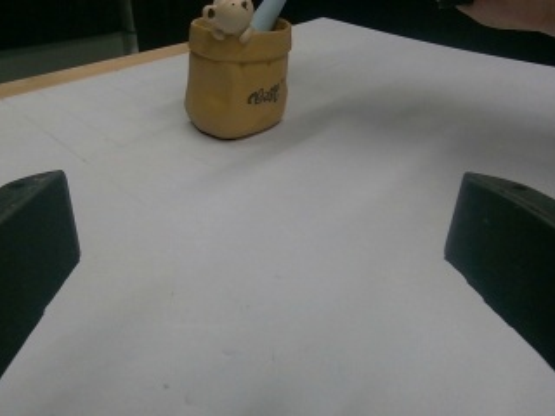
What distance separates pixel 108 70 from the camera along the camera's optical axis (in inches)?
16.70

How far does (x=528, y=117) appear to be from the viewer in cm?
37.7

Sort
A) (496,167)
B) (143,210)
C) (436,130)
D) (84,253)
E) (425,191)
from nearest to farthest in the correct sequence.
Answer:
1. (84,253)
2. (143,210)
3. (425,191)
4. (496,167)
5. (436,130)

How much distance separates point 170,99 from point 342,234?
0.731 ft

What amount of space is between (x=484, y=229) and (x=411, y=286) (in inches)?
4.57

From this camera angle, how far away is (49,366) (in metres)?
0.137

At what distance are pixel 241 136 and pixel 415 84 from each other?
23.9 centimetres

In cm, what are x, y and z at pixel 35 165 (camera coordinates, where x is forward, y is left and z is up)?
(24.5, 16.7, 2.9)

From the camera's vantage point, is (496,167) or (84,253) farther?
(496,167)

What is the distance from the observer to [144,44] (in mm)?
1743

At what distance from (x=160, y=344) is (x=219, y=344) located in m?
0.024

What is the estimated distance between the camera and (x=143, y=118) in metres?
0.313

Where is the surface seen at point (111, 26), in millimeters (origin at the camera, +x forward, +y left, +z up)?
(1618, 742, 813)

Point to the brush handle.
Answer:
[269, 14]

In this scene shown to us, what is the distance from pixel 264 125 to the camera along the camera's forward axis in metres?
0.300

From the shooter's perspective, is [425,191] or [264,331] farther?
[425,191]

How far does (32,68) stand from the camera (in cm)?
144.4

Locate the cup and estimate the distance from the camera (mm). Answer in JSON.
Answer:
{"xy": [238, 82], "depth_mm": 265}

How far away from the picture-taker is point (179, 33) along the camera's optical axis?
186.7 centimetres
